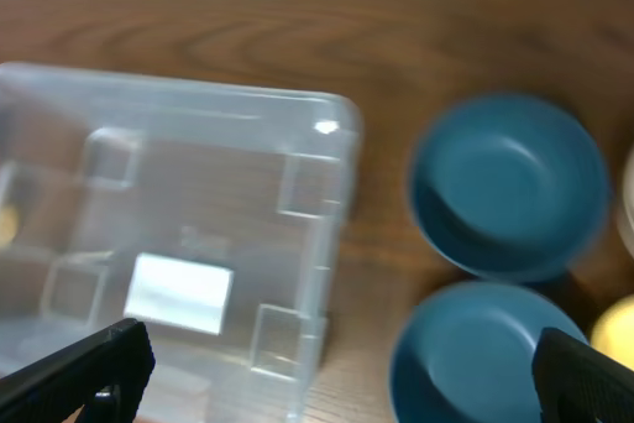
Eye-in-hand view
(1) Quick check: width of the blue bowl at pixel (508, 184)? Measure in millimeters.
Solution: 171 mm
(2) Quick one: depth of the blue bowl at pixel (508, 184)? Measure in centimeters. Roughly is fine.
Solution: 41 cm
